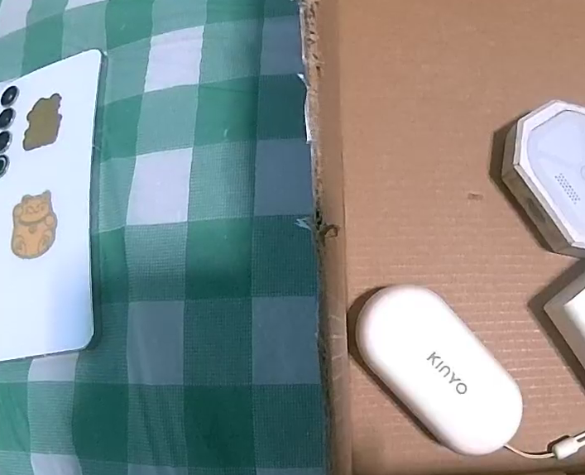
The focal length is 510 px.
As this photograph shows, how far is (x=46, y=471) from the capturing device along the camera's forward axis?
0.210 metres

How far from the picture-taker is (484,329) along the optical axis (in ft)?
0.641

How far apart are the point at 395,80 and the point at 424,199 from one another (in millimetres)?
58

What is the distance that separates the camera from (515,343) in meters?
0.192

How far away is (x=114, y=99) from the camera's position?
24.5 centimetres

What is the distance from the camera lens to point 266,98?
0.229 metres

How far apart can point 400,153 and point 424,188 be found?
0.72 inches

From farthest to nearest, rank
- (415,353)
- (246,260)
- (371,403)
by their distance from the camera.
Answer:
(246,260) > (371,403) > (415,353)

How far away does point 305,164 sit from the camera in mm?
219

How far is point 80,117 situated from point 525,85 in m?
0.215

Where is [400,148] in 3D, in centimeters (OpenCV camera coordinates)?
(4.5, -3.9, 21.4)

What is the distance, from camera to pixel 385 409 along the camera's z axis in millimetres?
191

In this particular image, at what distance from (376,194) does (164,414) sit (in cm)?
13.0

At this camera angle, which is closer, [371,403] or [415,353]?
[415,353]

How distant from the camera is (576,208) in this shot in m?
0.182

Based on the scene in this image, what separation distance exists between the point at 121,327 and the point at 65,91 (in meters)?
0.133

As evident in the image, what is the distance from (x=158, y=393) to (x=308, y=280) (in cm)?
8.1

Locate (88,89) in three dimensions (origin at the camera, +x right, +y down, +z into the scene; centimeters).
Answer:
(-10.7, -8.2, 24.8)

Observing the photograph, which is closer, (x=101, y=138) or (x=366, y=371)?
(x=366, y=371)

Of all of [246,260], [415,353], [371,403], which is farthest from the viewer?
[246,260]

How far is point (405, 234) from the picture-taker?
0.207m

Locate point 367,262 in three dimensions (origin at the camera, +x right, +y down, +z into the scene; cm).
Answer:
(3.0, 1.0, 20.6)

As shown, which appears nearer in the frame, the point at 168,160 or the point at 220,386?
the point at 220,386
